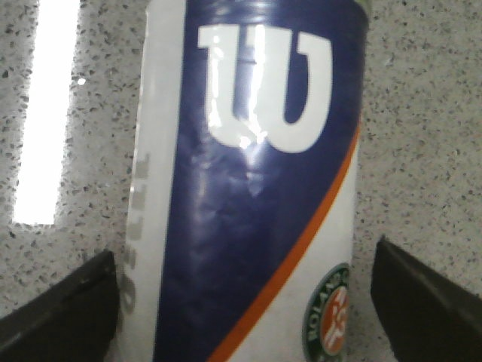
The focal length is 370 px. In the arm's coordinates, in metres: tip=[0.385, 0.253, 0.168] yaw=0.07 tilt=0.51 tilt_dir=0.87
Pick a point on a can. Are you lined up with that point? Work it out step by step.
Can: pixel (238, 253)
Going straight down, the gripper lands at: (248, 274)
Error right in the image ≈ -0.015 m
Error up in the image ≈ 0.015 m
Image right, in the arm's axes = (cos(yaw), sin(yaw)) = (cos(0.07), sin(0.07)) = (0.998, 0.070)
Image up, in the arm's axes = (-sin(yaw), cos(yaw)) = (-0.070, 0.998)
Move = error right × image right + error up × image up = -0.015 × (0.998, 0.070) + 0.015 × (-0.070, 0.998) = (-0.016, 0.014) m
Target = tip + move = (0.385, 0.253) + (-0.016, 0.014) = (0.369, 0.267) m
Length of the move = √((-0.016)² + 0.014²) = 0.021 m
Lined up (within 0.02 m)? 0.021 ≥ 0.02, so no
